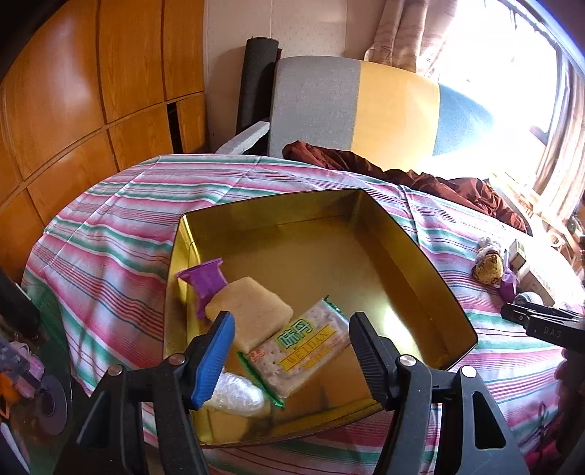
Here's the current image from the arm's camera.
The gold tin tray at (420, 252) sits 23.1cm from the camera.
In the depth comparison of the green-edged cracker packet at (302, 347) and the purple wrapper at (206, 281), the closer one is the green-edged cracker packet.
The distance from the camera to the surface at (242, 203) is 29.6cm.
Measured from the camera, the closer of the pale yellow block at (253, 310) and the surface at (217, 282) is the pale yellow block at (253, 310).
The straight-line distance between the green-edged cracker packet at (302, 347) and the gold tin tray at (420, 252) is 17.0cm.
